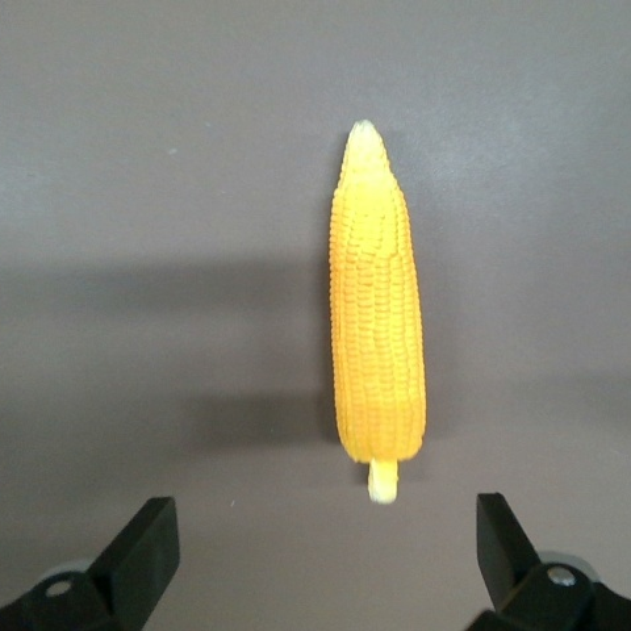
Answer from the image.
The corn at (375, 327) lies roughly 11 centimeters from the fingertips.
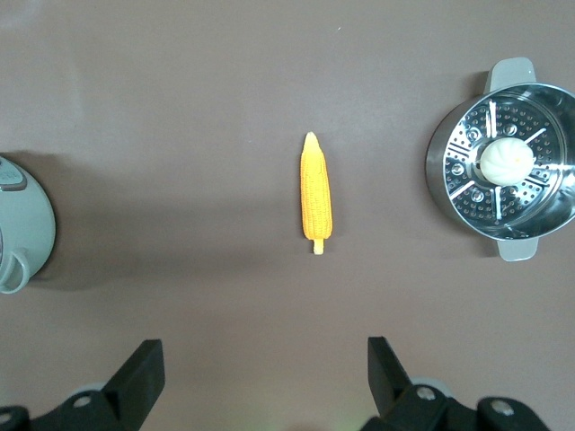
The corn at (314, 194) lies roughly 43 centimeters from the fingertips.
